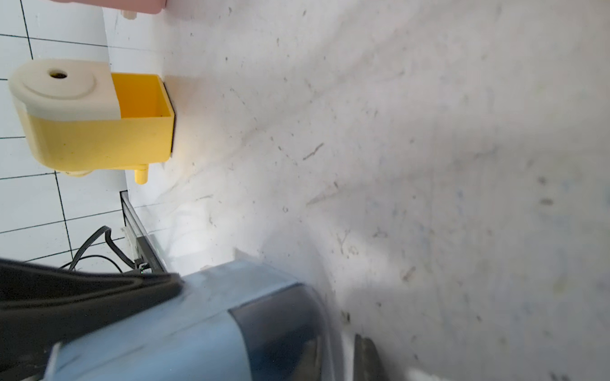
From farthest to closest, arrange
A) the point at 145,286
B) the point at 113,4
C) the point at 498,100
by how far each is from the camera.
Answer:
the point at 113,4
the point at 145,286
the point at 498,100

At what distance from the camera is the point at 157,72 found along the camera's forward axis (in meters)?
0.273

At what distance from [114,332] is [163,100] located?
0.600 ft

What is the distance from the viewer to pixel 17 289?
4.91 inches

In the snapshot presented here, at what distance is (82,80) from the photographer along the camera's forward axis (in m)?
0.209

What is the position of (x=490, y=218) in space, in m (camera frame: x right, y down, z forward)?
(0.040, 0.005, 0.061)

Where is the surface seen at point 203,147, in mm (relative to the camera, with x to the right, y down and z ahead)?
(-64, -26, 205)

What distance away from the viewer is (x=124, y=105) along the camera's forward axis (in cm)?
23.4

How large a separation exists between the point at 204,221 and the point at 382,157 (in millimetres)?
175

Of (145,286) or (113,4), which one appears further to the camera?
(113,4)

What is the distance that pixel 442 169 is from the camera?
6.8 centimetres

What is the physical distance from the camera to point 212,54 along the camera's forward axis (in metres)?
0.170

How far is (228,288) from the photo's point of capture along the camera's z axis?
0.124 m

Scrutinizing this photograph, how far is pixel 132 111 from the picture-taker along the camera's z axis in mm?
237

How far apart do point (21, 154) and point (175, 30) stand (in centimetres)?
50.3

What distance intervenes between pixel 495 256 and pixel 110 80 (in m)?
0.248

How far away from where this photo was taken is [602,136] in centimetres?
4.4

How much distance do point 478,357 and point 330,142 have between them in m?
0.068

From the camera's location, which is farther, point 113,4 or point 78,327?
point 113,4

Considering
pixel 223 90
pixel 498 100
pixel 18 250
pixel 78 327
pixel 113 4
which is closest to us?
pixel 498 100

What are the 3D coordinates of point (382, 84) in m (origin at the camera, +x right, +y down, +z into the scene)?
(0.021, -0.026, 0.079)

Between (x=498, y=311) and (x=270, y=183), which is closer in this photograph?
(x=498, y=311)

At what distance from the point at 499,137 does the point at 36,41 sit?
70.3 centimetres
